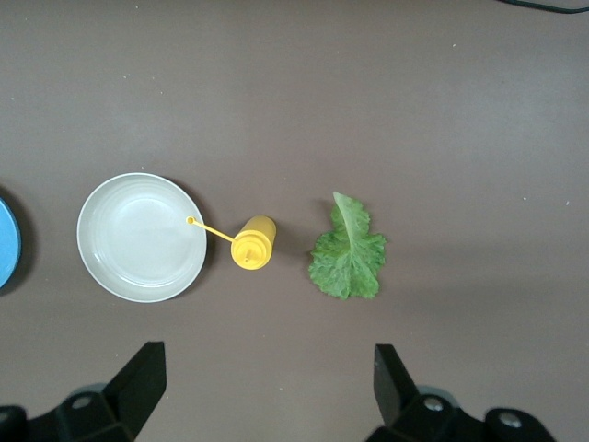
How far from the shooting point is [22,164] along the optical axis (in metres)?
0.55

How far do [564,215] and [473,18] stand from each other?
32.0cm

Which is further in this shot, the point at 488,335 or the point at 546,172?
the point at 488,335

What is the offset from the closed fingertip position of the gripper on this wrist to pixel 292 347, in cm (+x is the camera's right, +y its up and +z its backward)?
(0.3, -14.3, -41.2)

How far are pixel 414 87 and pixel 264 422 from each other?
0.58m

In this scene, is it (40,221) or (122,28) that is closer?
(122,28)

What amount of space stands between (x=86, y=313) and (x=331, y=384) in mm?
418

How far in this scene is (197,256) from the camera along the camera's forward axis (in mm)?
544

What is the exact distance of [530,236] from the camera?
541mm

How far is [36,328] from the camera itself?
58.4 cm

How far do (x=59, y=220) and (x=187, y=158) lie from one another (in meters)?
0.23

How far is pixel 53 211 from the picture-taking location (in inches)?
21.92

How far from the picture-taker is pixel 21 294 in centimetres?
57.7

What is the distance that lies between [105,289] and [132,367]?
1.688 ft

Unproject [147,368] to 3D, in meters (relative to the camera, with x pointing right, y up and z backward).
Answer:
(-0.056, -0.055, -0.132)

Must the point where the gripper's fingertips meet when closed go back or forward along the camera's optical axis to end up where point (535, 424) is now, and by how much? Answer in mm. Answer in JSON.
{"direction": "back", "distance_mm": 69}

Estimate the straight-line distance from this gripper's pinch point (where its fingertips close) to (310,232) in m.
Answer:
0.39

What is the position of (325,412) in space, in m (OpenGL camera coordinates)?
(0.048, -0.318, -0.590)

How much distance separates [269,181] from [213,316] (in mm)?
234

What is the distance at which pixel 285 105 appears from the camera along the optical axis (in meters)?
0.53

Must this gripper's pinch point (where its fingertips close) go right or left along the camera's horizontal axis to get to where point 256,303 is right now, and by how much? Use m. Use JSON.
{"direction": "left", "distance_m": 0.054}

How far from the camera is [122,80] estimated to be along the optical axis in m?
0.53

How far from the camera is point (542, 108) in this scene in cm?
51.5

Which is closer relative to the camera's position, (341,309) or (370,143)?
(370,143)

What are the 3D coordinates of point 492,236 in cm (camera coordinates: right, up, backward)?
(30.0, -2.1, -54.2)
